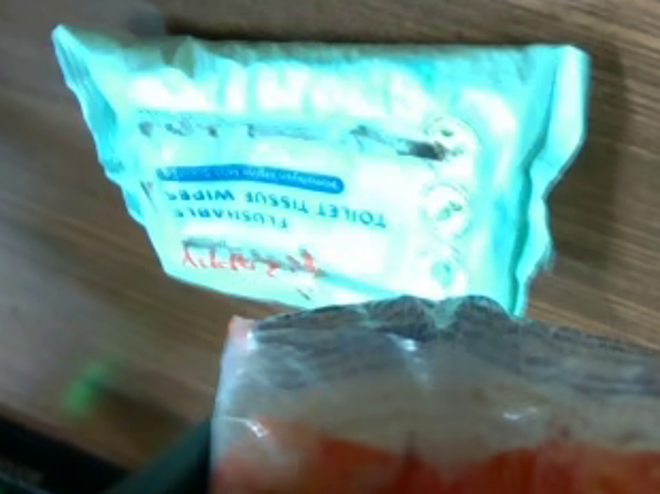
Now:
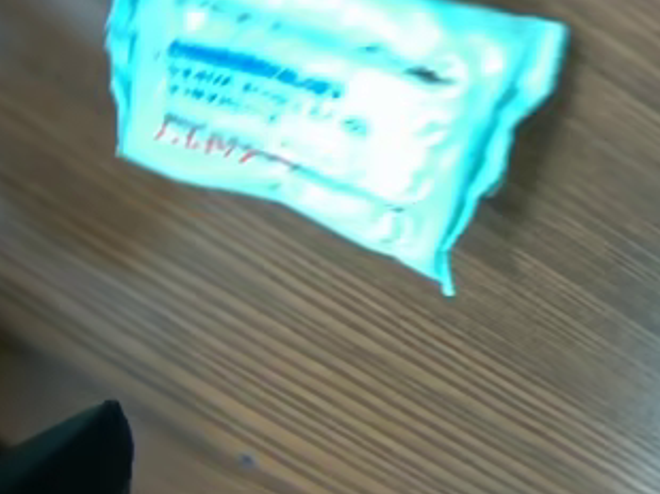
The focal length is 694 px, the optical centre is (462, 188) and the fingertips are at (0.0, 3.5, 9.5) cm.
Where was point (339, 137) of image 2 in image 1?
[355, 234]
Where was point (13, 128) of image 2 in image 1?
[93, 246]
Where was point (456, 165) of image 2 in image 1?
[490, 244]
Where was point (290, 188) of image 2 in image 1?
[322, 295]
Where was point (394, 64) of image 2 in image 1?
[387, 145]
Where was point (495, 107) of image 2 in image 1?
[521, 167]
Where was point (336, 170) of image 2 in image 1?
[362, 271]
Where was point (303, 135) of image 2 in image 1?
[319, 238]
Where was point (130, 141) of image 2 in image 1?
[167, 265]
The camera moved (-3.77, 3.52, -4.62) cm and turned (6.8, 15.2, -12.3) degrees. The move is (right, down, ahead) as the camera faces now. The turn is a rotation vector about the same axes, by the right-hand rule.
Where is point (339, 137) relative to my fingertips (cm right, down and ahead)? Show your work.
Match in image 1: (355, 234)
Lens distortion: small
With the camera's turn undone = (355, 234) rotated by (-6.8, -15.2, 12.3) degrees = (134, 278)
Parallax in x = 134 - 339 = -205 px
Pixels from centre = 134 - 462 = -328 px
Depth = (focal length * move right - pixels from centre * move ahead) / parallax = (694 * (-3.77) - (-328) * (-4.62)) / (-205) = (-2616.38 - 1515.36) / (-205) = -4131.74 / (-205) = 20.2 cm
Right of the camera = (x - centre x) * depth / focal length = (339 - 462) * 20.2 / 694 = -3.6 cm
Down from the camera = (y - centre y) * depth / focal length = (137 - 188) * 20.2 / 694 = -1.5 cm
From the fingertips = (right, down, depth) - fingertips = (-3.6, -1.5, 20.2) - (0.0, 3.5, 9.5) = (-3.6, -5.0, 10.7) cm
Between the fingers? no
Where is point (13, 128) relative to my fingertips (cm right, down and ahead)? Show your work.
Match in image 1: (93, 246)
Lens distortion: small
With the camera's turn undone = (93, 246) rotated by (-6.8, -15.2, 12.3) degrees = (-210, 230)
Parallax in x = -210 - 13 = -223 px
Pixels from centre = -210 - 462 = -672 px
Depth = (focal length * move right - pixels from centre * move ahead) / parallax = (694 * (-3.77) - (-672) * (-4.62)) / (-223) = (-2616.38 - 3104.64) / (-223) = -5721.02 / (-223) = 25.7 cm
Right of the camera ~ -16.8 cm
Down from the camera ~ -2.3 cm
From the fingertips = (right, down, depth) - fingertips = (-16.8, -2.3, 25.7) - (0.0, 3.5, 9.5) = (-16.8, -5.8, 16.2) cm
Between the fingers? no
